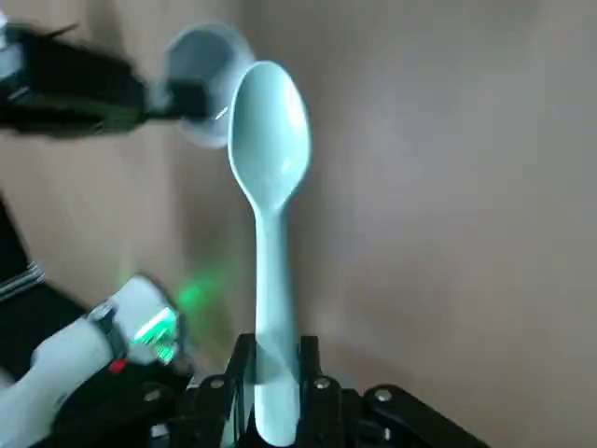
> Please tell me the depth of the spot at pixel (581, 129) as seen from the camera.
That's 0.301 metres.
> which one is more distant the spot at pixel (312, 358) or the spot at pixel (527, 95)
I'd go with the spot at pixel (527, 95).
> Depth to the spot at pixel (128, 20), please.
About 0.505 metres.
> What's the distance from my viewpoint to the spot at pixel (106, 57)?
I'd estimate 0.261 metres.
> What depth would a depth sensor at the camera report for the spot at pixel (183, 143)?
The depth is 0.544 metres.
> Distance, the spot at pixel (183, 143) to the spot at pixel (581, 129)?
roughly 0.481 metres
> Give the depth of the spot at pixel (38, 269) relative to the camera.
1.070 metres or so.
